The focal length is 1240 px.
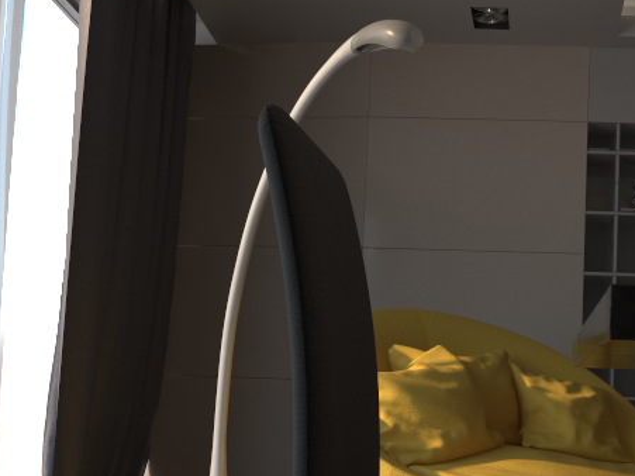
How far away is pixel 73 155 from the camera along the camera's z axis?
4.88 m

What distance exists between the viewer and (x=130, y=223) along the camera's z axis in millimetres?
5730

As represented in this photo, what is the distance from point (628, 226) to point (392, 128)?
1.40 m

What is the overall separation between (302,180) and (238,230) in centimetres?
551

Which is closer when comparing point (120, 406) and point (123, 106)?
point (123, 106)

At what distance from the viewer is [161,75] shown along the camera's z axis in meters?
6.13

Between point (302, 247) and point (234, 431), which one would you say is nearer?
point (302, 247)

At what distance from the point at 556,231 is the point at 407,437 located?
238 centimetres

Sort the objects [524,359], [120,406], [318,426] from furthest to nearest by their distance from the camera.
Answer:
[120,406] > [524,359] > [318,426]

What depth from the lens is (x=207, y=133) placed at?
22.6 ft

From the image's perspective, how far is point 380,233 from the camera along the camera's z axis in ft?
21.3

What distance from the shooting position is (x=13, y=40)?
523cm

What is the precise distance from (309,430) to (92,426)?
4554 mm

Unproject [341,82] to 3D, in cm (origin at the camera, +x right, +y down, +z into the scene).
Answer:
(14, -83, 667)

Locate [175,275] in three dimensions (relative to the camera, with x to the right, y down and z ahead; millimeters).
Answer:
(-748, 202, 6851)

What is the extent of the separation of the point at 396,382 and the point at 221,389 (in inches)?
28.1

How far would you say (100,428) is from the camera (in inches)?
222

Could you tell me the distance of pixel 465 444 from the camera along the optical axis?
431cm

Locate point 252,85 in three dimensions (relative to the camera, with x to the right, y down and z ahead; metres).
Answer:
(-0.34, -0.82, 6.84)

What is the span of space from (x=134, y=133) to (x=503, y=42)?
2.01 meters

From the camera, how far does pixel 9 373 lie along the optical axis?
18.5 ft

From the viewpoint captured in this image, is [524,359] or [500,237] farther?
[500,237]

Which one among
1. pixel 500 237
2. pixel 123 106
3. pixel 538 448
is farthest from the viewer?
pixel 500 237
